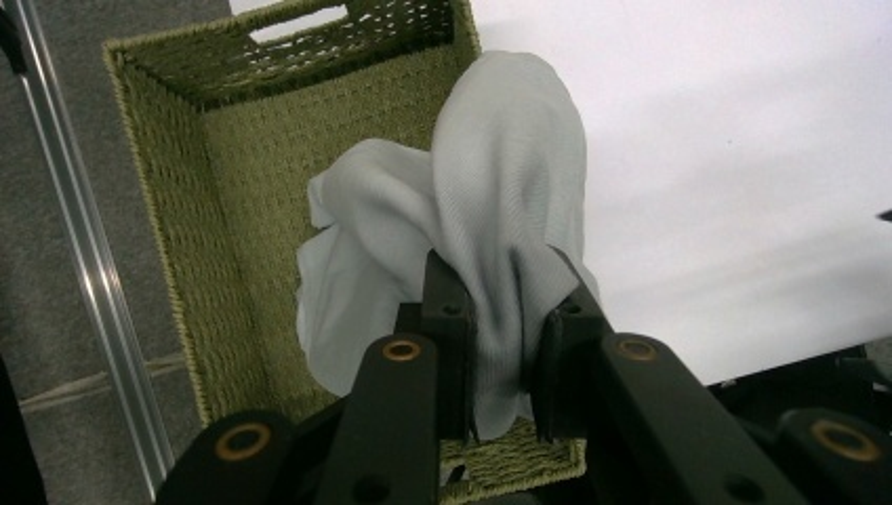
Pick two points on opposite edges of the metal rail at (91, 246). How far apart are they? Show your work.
Real span ≈ 7.6 cm
Opposite edges: (73, 252), (106, 242)
Span in the image = sqrt((106 - 73)^2 + (252 - 242)^2) = 34 px
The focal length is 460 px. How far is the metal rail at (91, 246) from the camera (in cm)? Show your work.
Depth = focal length * real span / span in the image = 460 * 7.6 / 34 = 102.8 cm
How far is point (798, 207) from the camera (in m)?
0.433
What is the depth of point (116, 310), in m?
1.067
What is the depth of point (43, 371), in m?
1.090
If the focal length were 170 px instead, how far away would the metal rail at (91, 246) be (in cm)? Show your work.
Depth = focal length * real span / span in the image = 170 * 7.6 / 34 = 38.0 cm
